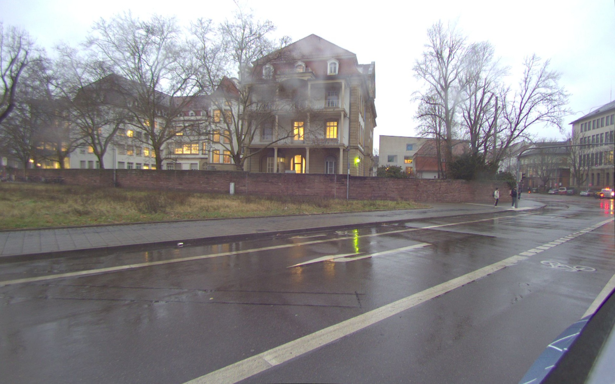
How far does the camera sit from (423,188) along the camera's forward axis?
31002 millimetres

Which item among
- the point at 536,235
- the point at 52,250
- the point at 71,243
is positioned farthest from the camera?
the point at 536,235

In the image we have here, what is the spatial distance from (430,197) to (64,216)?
29.1 m

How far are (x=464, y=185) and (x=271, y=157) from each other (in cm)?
2384

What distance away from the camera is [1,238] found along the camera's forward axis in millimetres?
7393

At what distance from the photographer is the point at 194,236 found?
28.5 feet

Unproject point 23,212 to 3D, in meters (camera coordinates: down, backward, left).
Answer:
(0.71, -9.91, 8.72)

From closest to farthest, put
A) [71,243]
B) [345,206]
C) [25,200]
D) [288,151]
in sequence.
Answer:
[71,243] < [25,200] < [345,206] < [288,151]

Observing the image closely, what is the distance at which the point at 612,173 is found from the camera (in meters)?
73.2

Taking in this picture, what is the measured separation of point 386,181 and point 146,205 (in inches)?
879

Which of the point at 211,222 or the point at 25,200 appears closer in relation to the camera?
the point at 211,222

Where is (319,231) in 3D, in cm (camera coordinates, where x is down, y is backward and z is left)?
(147, -1119, -57)

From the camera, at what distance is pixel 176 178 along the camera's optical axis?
3585cm

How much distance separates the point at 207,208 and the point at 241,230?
4335mm

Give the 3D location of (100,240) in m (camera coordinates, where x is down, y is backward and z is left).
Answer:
(1.21, -7.68, 4.91)

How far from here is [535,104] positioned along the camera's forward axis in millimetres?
33802

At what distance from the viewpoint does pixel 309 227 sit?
11235 millimetres

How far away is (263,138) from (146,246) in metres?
39.7

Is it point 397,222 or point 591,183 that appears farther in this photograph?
point 591,183

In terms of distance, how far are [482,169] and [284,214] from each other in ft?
84.3

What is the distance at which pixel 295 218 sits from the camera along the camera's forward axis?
43.4ft

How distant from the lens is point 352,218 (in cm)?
1435

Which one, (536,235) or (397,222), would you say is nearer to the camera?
(536,235)
